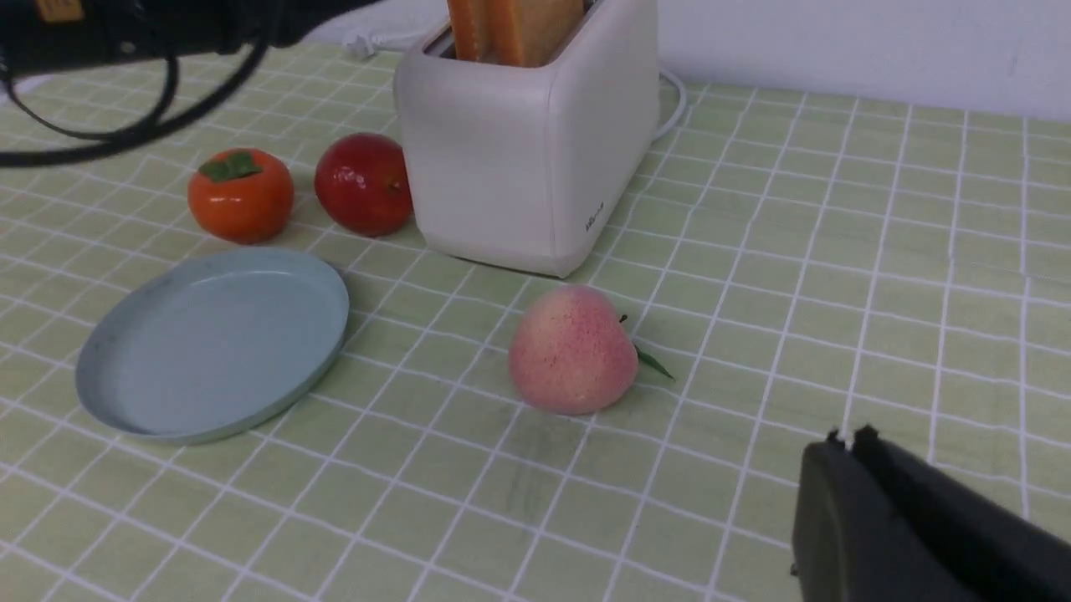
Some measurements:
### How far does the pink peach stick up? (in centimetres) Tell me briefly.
I'd say 7.5 centimeters.

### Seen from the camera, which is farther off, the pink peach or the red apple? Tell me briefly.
The red apple.

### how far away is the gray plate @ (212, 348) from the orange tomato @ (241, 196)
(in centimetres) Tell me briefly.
About 13.1 centimeters.

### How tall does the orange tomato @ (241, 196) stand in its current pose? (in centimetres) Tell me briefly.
It's 6.0 centimeters tall.

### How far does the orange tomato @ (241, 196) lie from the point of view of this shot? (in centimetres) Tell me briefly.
Depth: 60.8 centimeters.

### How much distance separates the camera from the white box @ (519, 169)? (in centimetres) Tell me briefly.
It's 49.1 centimeters away.

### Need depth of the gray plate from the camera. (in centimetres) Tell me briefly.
Looks like 55.1 centimeters.

